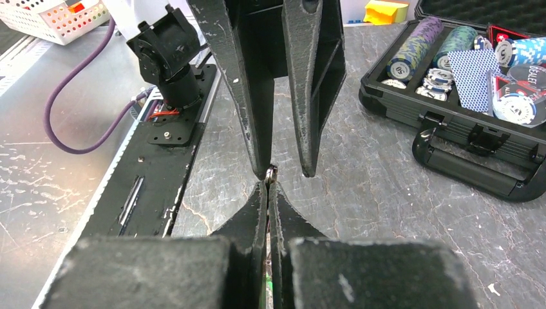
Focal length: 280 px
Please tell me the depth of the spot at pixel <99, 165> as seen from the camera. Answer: That's 0.425 m.
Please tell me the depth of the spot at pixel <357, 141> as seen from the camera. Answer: That's 0.395 m.
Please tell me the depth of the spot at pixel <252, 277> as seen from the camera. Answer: That's 0.049 m.
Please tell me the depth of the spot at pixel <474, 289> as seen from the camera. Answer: That's 0.271 m.
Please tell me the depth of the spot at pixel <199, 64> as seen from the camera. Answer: That's 0.525 m.
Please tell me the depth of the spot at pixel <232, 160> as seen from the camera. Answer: That's 0.402 m.
